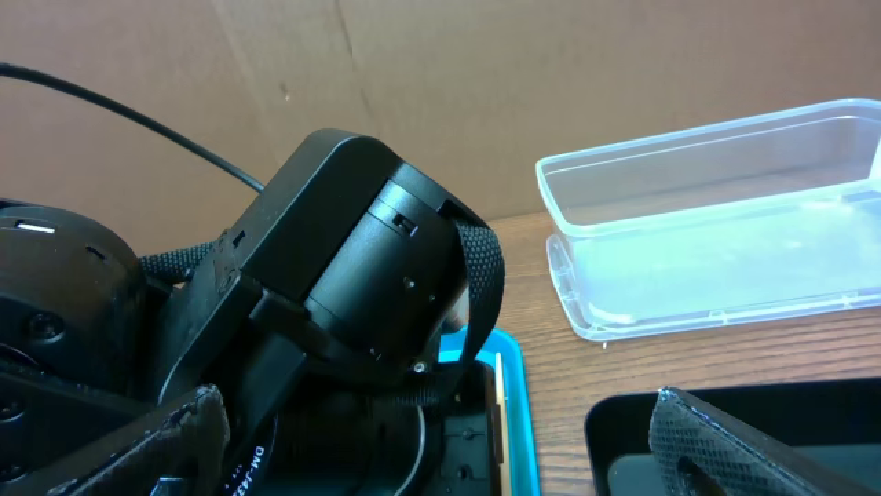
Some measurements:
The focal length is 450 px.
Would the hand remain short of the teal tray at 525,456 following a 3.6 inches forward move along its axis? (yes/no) Yes.
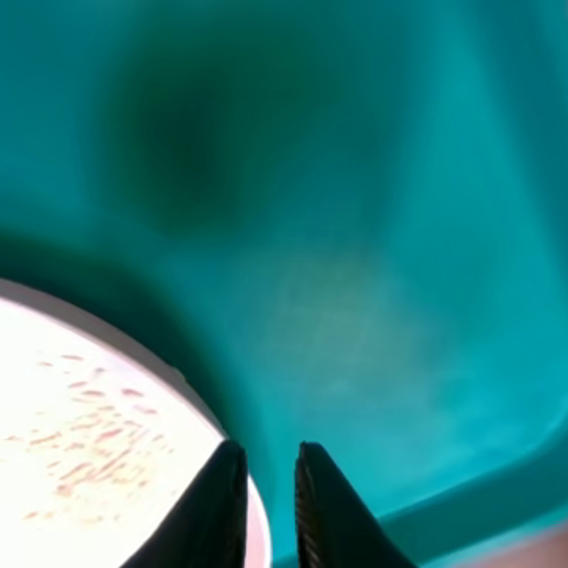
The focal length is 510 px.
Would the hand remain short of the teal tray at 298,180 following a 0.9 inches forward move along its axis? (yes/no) Yes.
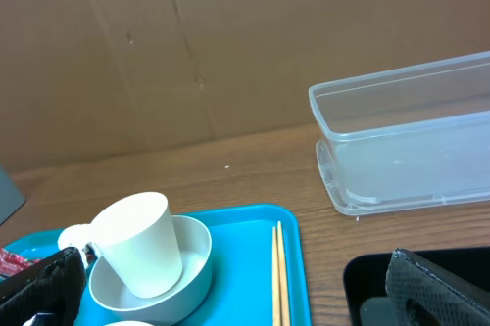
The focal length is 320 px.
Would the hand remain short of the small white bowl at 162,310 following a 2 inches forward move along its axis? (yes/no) Yes.
